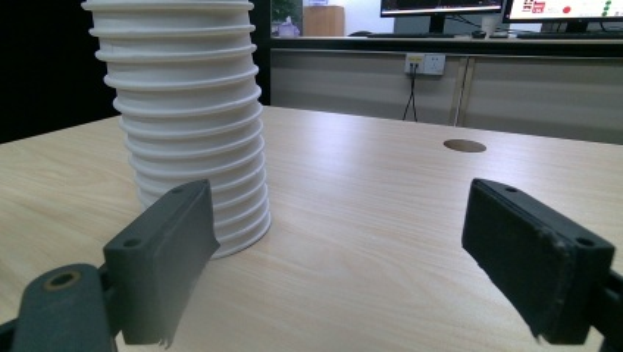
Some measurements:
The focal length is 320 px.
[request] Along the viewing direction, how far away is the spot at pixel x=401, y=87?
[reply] Approximately 155.5 cm.
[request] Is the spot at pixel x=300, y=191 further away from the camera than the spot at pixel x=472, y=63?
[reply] No.
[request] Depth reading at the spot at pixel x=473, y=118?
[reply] Approximately 148.1 cm.
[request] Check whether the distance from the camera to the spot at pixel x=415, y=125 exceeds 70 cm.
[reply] No.
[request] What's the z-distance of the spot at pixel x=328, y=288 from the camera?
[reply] Approximately 18.1 cm.
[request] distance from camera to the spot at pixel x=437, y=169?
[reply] Approximately 33.2 cm.
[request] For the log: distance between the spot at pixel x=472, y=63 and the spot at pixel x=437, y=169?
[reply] Approximately 131.4 cm.
